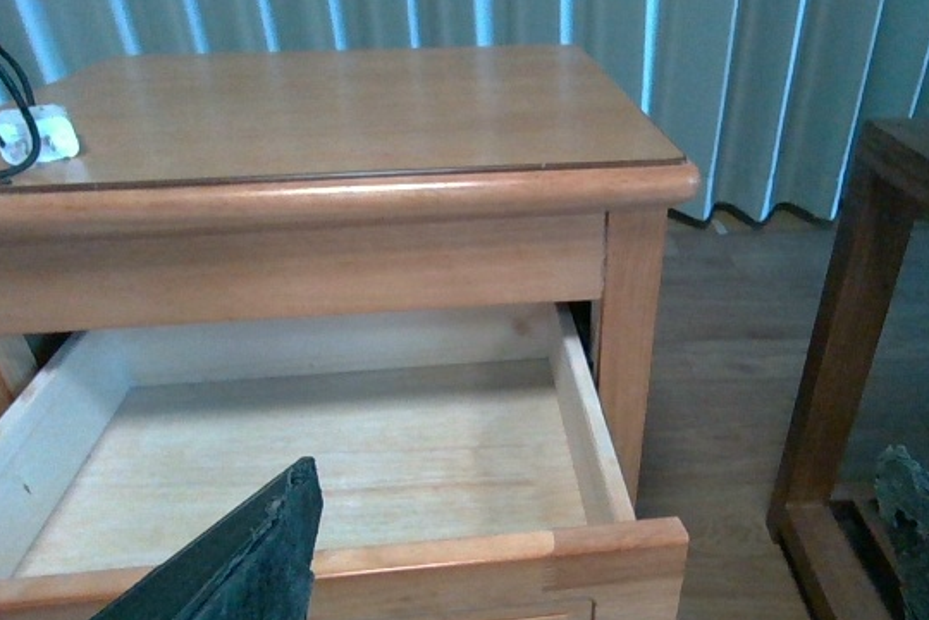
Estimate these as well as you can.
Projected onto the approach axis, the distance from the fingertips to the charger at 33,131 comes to 30.4 cm.
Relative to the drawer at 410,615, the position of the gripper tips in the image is higher.
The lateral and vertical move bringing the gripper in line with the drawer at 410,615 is 5.8 cm left and 17.3 cm down.
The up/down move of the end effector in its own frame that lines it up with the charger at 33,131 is 2.8 cm down.
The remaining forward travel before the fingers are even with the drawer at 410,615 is 10.4 cm.
